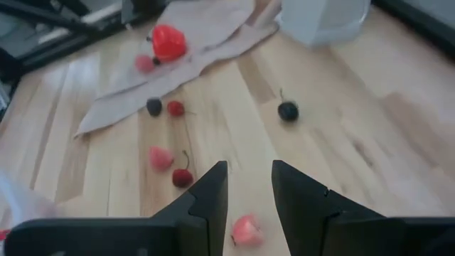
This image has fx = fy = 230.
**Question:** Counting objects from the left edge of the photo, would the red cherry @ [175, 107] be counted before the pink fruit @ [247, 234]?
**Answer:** yes

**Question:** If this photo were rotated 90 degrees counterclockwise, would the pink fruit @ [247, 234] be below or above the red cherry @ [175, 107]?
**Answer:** above

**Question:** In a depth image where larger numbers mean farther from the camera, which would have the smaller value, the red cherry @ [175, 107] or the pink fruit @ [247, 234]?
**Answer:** the pink fruit

